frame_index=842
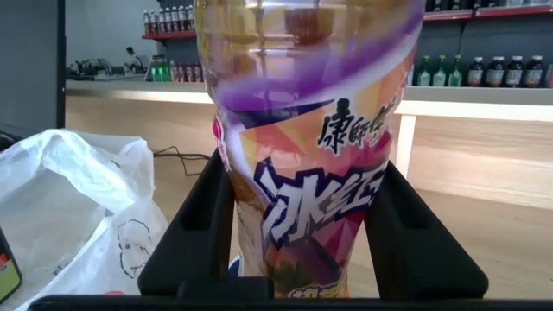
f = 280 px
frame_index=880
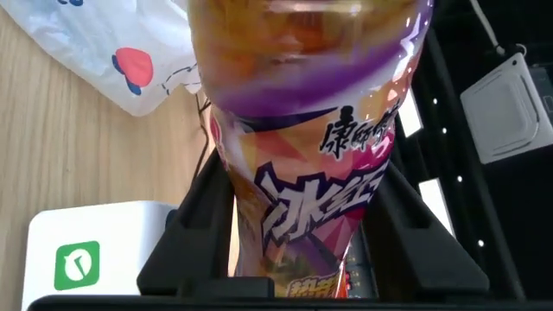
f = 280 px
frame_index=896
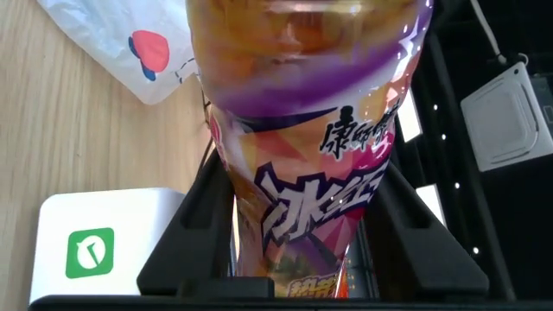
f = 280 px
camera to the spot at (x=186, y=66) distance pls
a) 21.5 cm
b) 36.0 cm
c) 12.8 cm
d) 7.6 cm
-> a
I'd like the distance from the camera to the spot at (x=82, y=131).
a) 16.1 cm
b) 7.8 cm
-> a
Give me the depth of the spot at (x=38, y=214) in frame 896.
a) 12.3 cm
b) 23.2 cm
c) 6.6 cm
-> a
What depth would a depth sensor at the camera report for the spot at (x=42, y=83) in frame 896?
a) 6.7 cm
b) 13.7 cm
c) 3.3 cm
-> b
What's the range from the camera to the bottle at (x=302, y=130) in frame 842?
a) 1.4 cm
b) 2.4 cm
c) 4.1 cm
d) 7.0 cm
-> d
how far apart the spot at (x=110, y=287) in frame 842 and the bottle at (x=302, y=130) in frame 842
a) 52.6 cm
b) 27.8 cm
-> b
